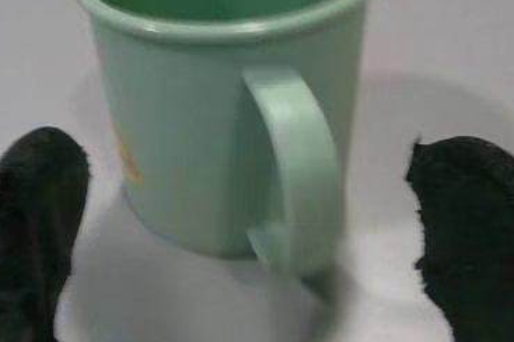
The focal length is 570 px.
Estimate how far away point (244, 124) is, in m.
0.148
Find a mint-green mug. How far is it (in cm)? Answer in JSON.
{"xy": [234, 171], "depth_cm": 15.8}
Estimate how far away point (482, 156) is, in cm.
8.2
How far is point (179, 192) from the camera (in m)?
0.168
